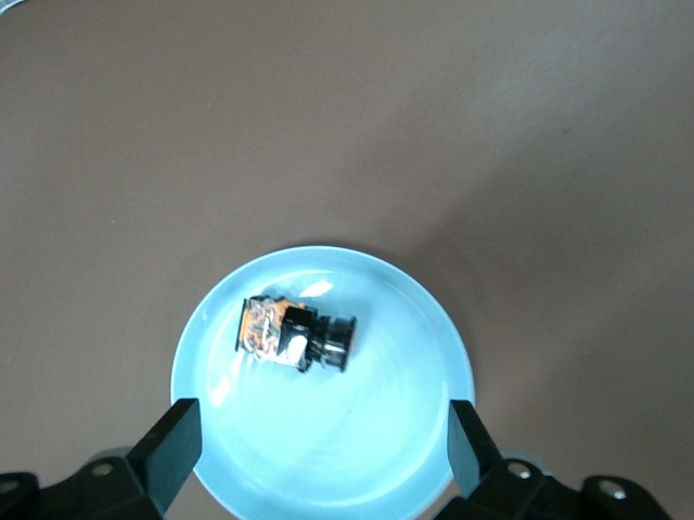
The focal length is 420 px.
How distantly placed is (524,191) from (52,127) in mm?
309

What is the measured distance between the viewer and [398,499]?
26.1cm

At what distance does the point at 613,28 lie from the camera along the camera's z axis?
0.25 m

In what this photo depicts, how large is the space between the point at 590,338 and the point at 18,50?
1.354 feet

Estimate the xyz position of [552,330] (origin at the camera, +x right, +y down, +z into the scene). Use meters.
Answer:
(0.127, 0.042, 0.262)

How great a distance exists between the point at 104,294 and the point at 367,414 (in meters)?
0.19

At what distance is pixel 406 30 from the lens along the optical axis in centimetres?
25.9

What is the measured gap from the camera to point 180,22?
268mm

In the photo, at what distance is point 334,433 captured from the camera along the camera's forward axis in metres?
0.27

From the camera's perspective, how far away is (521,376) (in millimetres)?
265

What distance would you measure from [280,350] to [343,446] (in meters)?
0.08

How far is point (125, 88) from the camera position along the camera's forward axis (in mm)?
271

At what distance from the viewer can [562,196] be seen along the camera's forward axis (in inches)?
10.16

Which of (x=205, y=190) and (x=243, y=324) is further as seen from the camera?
(x=205, y=190)

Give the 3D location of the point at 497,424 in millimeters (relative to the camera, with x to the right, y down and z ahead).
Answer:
(94, 102, 267)

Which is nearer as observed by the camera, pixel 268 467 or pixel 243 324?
pixel 243 324

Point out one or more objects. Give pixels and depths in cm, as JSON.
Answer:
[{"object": "light blue plate", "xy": [401, 454], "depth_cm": 26.3}, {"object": "tiny orange switch", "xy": [296, 335], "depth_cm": 24.2}]
